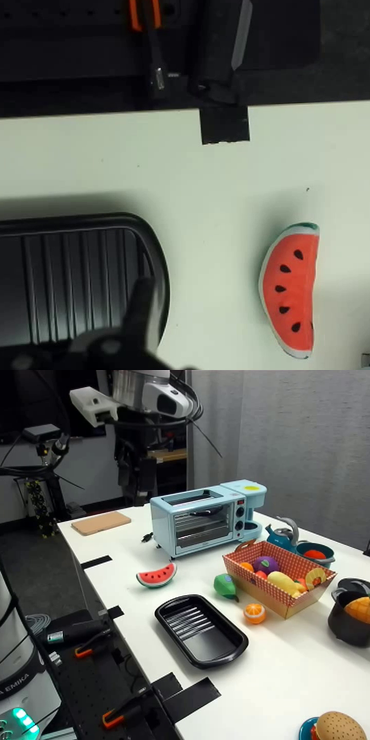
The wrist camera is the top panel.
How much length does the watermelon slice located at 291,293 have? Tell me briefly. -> Probably 126 mm.
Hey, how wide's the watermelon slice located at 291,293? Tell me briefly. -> Looks like 53 mm.
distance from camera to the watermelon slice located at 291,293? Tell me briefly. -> Roughly 499 mm from the viewpoint.
